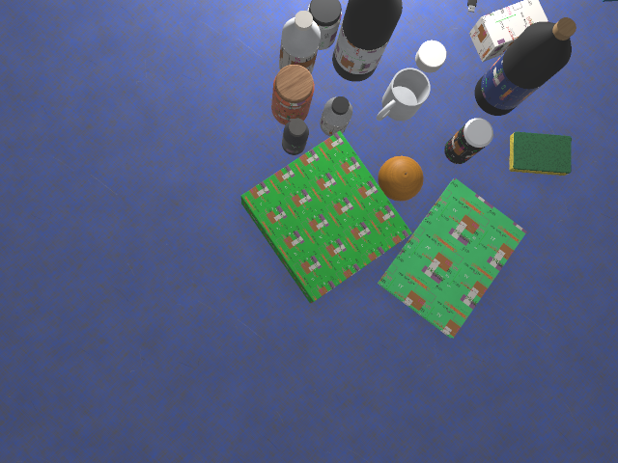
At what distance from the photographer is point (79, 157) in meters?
1.290

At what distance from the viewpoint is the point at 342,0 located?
1.372 meters

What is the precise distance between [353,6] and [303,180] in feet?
0.999

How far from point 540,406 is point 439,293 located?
0.918ft

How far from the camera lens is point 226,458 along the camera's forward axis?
123.8 cm

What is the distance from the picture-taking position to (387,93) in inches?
50.89

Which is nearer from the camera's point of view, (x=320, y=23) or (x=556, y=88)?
(x=320, y=23)

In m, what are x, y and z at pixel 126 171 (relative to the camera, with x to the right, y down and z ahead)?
(-0.336, -0.111, 1.293)

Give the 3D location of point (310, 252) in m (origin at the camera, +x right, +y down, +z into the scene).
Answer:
(0.003, 0.036, 1.214)

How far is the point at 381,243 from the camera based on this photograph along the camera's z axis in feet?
4.022

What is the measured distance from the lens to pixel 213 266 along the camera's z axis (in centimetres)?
128.2

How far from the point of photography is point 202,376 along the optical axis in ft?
4.114

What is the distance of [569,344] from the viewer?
131.4 centimetres

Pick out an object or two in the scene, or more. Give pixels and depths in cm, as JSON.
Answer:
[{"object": "bottle", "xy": [525, 66], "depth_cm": 114.1}]

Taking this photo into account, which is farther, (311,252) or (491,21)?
(491,21)

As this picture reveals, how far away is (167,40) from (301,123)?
33.4 centimetres

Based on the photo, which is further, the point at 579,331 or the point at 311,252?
the point at 579,331

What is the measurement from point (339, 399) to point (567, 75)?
77.5 centimetres
